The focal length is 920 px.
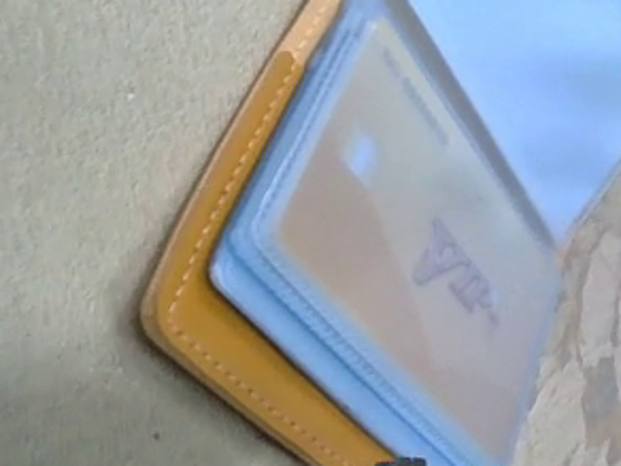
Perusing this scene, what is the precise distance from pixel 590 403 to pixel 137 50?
17.2 cm

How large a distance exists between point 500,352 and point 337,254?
5.8cm

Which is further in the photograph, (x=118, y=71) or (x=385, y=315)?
(x=385, y=315)

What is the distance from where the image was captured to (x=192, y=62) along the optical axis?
0.158 meters

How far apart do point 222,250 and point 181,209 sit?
1.1cm

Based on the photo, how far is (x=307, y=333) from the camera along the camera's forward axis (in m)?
0.162

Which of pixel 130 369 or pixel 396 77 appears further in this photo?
pixel 396 77

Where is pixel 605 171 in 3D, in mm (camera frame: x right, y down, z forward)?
(81, -17, 246)

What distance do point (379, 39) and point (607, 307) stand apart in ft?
0.433

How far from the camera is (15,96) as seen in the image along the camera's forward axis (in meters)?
0.136

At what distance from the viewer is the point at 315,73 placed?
16.8 centimetres

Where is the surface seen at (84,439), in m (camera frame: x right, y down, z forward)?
(-0.032, 0.030, 0.140)

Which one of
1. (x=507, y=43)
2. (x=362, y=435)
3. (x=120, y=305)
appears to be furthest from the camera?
(x=507, y=43)

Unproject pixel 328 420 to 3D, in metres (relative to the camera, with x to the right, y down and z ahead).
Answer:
(0.003, 0.034, 0.167)

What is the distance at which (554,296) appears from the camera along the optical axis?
9.01 inches

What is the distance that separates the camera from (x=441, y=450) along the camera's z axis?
18.7 centimetres

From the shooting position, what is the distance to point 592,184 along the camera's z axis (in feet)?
0.794

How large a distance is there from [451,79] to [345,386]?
70mm

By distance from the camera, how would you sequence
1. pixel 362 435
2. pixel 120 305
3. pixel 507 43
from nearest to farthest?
pixel 120 305 → pixel 362 435 → pixel 507 43

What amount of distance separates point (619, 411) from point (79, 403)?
190 mm

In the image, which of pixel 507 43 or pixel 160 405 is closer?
pixel 160 405

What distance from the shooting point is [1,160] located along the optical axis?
5.29 inches

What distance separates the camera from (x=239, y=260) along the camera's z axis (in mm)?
151
